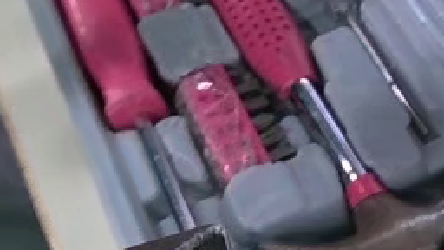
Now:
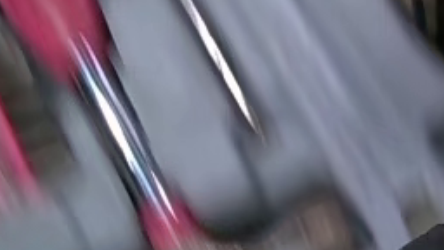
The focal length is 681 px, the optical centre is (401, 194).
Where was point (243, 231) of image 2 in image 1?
[419, 194]
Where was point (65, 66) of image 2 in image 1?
[287, 87]
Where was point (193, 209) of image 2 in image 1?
[381, 178]
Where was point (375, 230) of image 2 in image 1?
out of view
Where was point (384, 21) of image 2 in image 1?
out of view
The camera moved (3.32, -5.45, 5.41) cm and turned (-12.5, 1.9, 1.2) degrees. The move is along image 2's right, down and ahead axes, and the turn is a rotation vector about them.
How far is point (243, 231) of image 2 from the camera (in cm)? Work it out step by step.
Same point in image 1: (419, 194)
Lens distortion: small
Corrected for the turn = (419, 194) rotated by (12.5, -1.9, -1.2) degrees = (395, 43)
Disparity in y = 43 - 231 = -188 px
Pixels from centre = 43 - 194 = -151 px
Depth = (focal length * move down - pixels from centre * move ahead) / disparity = (681 * (-5.45) - (-151) * 5.41) / (-188) = (-3711.45 - (-816.91)) / (-188) = -2894.54 / (-188) = 15.4 cm
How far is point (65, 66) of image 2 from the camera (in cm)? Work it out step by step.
Same point in image 1: (287, 87)
Lens distortion: small
Corrected for the turn = (287, 87) rotated by (12.5, -1.9, -1.2) degrees = (252, -72)
Disparity in x = 252 - 65 = 187 px
Pixels from centre = 252 - 401 = -149 px
Depth = (focal length * move right - pixels from centre * move ahead) / disparity = (681 * 3.32 - (-149) * 5.41) / 187 = (2260.92 - (-806.09)) / 187 = 3067.01 / 187 = 16.4 cm
